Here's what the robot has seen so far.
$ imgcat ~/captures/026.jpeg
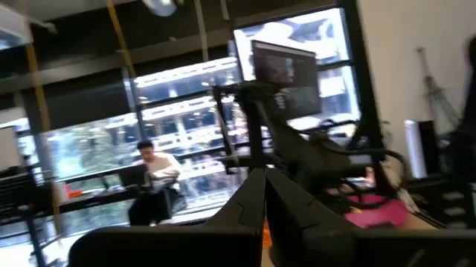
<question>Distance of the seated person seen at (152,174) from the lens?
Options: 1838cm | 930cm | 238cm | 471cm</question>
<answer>238cm</answer>
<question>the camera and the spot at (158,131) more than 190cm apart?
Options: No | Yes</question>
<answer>Yes</answer>
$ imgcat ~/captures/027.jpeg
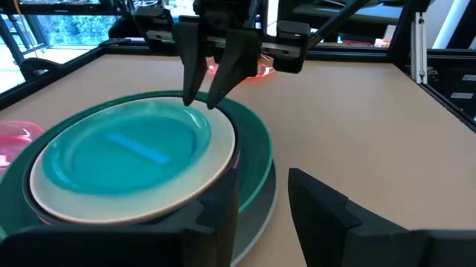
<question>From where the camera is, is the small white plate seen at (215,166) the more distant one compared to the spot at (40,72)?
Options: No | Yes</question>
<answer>No</answer>
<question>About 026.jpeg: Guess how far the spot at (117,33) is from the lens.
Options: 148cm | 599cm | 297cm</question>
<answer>297cm</answer>
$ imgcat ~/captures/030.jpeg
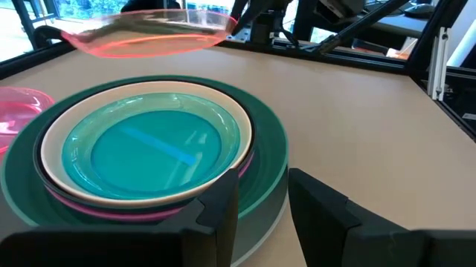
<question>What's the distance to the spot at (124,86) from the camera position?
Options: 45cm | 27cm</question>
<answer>27cm</answer>
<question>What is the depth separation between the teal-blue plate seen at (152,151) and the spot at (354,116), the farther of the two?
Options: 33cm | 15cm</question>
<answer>15cm</answer>
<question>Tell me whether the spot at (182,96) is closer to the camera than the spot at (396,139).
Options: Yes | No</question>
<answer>Yes</answer>
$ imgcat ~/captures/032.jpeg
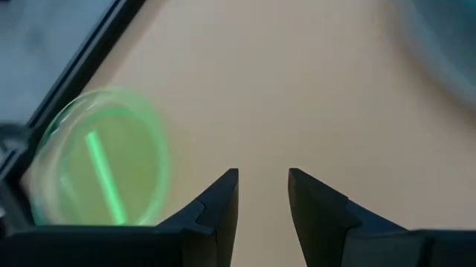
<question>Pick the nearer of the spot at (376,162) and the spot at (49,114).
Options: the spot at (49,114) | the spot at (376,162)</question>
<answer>the spot at (376,162)</answer>
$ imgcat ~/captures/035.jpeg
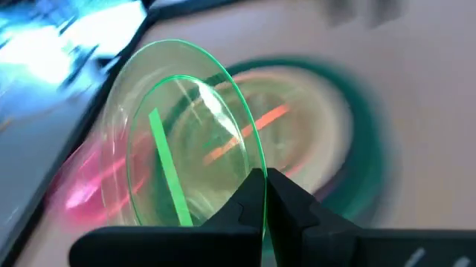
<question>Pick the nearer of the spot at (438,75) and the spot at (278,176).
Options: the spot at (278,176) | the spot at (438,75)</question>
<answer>the spot at (278,176)</answer>
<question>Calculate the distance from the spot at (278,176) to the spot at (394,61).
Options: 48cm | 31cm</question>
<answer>31cm</answer>
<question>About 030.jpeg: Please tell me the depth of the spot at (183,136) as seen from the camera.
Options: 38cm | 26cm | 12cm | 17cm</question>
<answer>26cm</answer>
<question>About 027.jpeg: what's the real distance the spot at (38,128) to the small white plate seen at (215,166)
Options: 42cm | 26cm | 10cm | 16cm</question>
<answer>26cm</answer>
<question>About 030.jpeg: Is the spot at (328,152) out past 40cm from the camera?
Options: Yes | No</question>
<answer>No</answer>
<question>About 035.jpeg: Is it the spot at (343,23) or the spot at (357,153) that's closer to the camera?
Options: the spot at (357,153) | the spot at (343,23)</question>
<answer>the spot at (357,153)</answer>
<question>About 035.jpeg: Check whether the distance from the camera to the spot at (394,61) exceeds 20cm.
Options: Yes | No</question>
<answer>Yes</answer>
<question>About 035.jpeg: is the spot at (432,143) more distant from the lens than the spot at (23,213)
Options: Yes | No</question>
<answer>No</answer>
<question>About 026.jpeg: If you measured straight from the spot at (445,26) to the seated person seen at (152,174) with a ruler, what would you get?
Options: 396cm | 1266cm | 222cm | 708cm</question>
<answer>396cm</answer>
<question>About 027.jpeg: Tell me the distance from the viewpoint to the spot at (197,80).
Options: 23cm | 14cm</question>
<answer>23cm</answer>
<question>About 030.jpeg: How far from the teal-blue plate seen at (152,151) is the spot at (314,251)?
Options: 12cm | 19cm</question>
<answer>19cm</answer>
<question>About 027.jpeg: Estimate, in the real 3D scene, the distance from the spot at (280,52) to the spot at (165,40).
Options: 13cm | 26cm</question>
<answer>13cm</answer>
